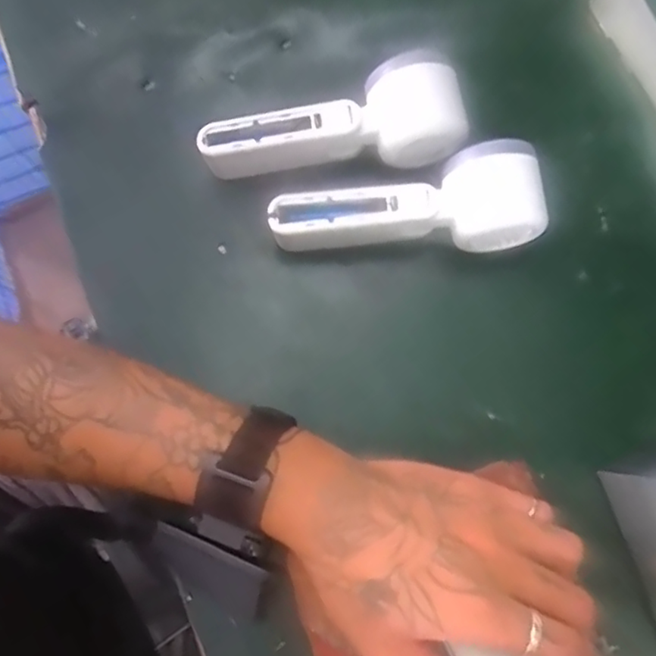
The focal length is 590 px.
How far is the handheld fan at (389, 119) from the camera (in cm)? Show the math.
Endpoints: (217, 177), (460, 89)
True size ≈ 16.3 cm
Size in pixels = √((460 − 217)² + (177 − 89)²) = 258 px
Depth = focal length × true size ÷ size in pixels = 590 × 16.3 ÷ 258 = 37.3 cm
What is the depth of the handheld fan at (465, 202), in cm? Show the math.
Endpoints: (278, 244), (542, 179)
True size ≈ 16.8 cm
Size in pixels = √((542 − 278)² + (244 − 179)²) = 272 px
Depth = focal length × true size ÷ size in pixels = 590 × 16.8 ÷ 272 = 36.4 cm
